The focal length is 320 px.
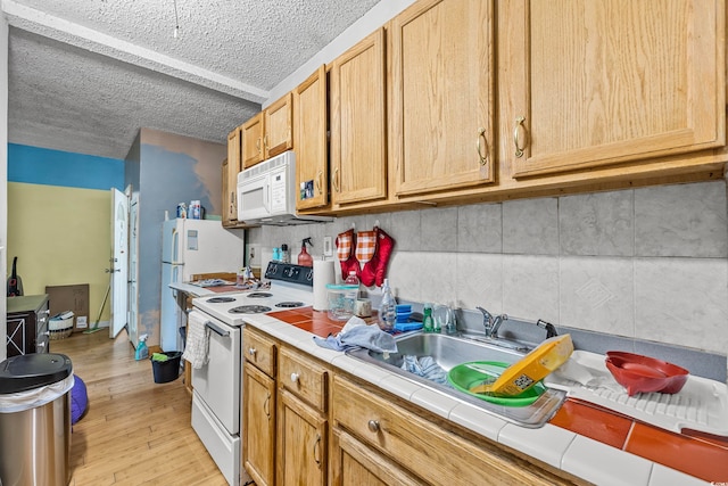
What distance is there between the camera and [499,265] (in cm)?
133

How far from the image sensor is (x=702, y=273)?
35.5 inches

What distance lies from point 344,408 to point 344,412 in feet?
0.05

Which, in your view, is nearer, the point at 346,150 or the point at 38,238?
the point at 346,150

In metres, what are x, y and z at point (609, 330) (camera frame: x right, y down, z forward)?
(0.80, 0.28, 1.06)

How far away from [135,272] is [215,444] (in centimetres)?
267

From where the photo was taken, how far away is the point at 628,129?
79 centimetres

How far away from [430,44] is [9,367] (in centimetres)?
242

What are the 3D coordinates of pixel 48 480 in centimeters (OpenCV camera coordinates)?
(-153, 115, 157)

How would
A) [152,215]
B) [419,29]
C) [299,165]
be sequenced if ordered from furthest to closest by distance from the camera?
[152,215] → [299,165] → [419,29]

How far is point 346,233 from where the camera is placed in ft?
6.46

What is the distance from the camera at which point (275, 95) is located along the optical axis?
106 inches

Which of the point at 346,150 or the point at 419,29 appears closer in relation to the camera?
the point at 419,29

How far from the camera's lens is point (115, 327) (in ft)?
13.4

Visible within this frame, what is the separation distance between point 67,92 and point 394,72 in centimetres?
307

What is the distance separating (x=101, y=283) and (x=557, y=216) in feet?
19.1

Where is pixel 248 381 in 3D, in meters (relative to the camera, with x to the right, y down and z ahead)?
(-0.58, 0.69, 1.62)

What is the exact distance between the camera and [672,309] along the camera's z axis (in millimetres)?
943

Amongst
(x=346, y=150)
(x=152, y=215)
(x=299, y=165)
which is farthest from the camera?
(x=152, y=215)

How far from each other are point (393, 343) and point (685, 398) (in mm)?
792

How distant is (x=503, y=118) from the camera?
1.02m

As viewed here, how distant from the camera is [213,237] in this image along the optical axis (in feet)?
11.6
